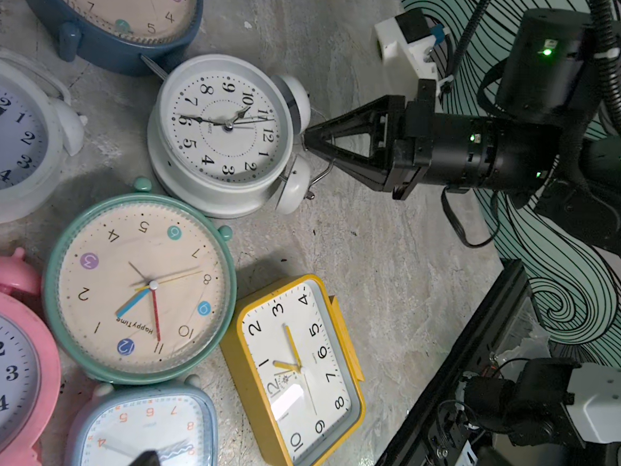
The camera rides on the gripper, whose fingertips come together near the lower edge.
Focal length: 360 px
Query: What lateral offset do the fingertips have to make up to be aligned with the teal round clock at (139, 273) in centimetres? No need to be exact. Don't use digits.
Result: Thirteen centimetres left
Query: Does the end effector have to travel left to line up with the pale twin-bell alarm clock at (227, 120)?
Result: Yes
Query: To aim straight at the pale twin-bell alarm clock at (227, 120), how far up or down in the end effector's frame should the gripper travel in centimetres? No need to be exact. Don't use digits.
Result: Five centimetres up
Query: Along the approach direction, how far must the gripper still advance to reach the pale twin-bell alarm clock at (227, 120) in centimetres? No need to be exact. Don't use digits.
Result: Twenty-five centimetres
